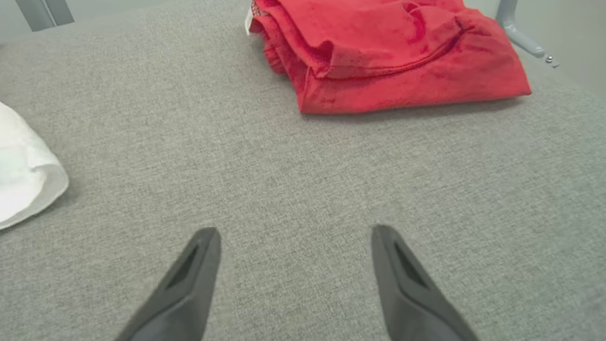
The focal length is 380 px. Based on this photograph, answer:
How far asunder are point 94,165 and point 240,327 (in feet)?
0.422

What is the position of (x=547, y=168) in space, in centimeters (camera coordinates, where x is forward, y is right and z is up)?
(21.0, 12.9, 0.0)

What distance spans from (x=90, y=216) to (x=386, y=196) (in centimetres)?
15.0

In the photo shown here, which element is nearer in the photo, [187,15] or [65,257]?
[65,257]

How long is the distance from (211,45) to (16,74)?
0.514ft

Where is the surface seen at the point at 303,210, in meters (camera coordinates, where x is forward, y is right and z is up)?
(0.187, 0.000, -0.020)

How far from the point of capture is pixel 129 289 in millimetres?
158

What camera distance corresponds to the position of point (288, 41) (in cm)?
23.2

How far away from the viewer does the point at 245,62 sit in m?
0.287

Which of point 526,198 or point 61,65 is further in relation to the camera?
point 61,65

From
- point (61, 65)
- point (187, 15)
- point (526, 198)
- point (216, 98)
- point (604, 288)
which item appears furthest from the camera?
point (187, 15)

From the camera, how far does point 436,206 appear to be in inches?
7.52

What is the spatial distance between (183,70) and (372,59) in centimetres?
14.0

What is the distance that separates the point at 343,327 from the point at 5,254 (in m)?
0.161

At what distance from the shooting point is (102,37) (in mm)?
342

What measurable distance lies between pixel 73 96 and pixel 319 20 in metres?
0.176

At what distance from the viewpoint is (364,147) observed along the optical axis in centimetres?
21.9

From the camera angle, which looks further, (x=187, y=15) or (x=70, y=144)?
(x=187, y=15)

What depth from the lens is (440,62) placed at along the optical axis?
0.753 ft

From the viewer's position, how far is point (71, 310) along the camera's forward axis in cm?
15.1

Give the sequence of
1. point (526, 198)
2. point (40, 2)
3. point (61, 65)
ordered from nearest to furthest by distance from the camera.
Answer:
1. point (526, 198)
2. point (61, 65)
3. point (40, 2)

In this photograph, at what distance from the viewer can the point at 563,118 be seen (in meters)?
0.242

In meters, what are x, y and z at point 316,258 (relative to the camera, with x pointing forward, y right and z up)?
(0.170, 0.006, -0.040)
